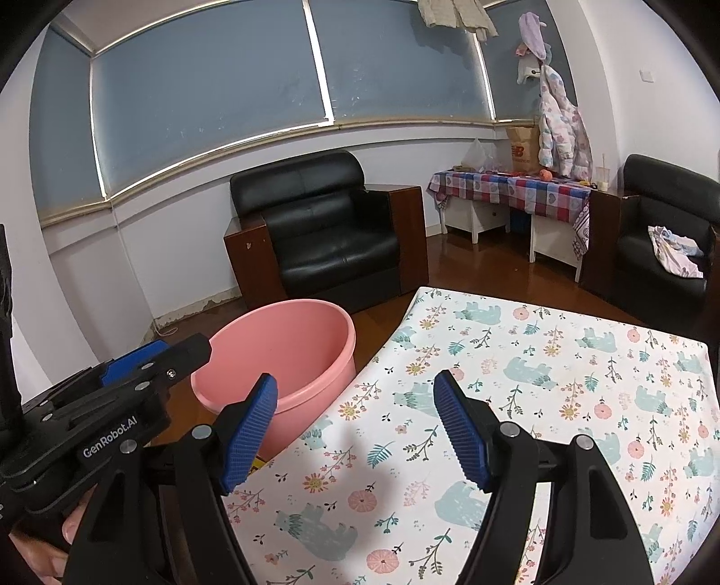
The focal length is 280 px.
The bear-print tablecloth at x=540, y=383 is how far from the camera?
around 246 mm
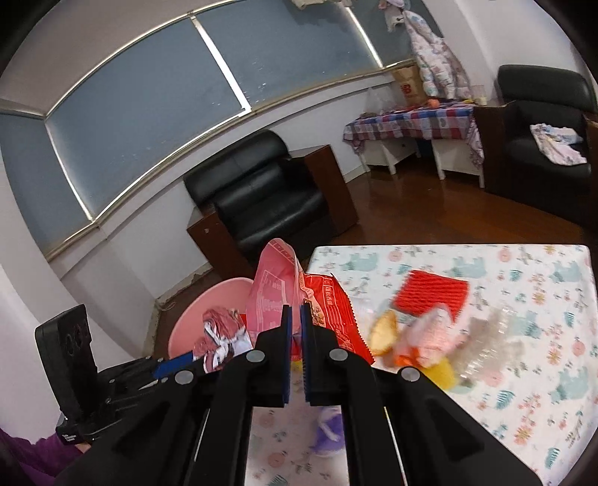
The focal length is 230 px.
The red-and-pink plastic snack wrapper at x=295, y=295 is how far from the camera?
around 140 mm
